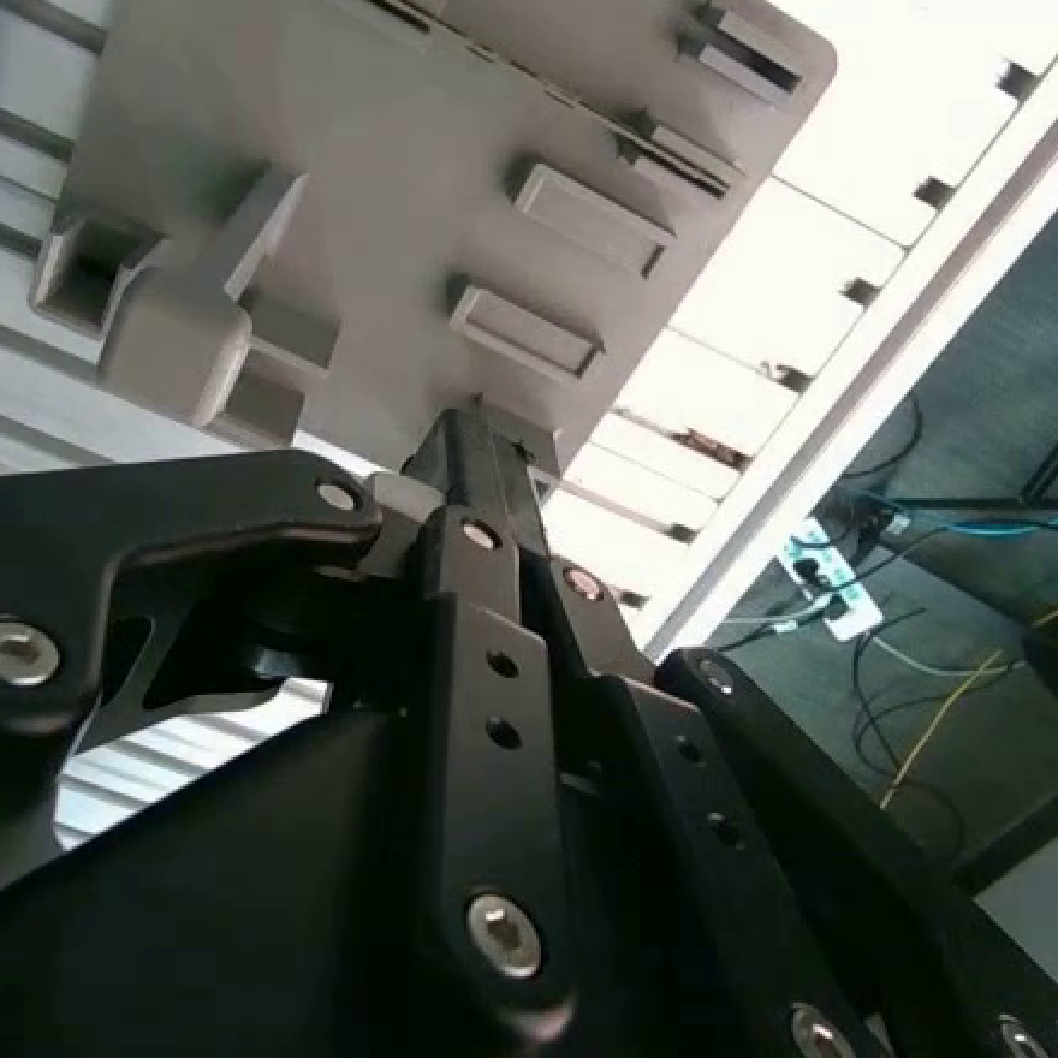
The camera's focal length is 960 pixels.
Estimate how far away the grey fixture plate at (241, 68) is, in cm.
33.8
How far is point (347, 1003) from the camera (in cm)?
6.3
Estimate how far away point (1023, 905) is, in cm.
162.0
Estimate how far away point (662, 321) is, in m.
0.352
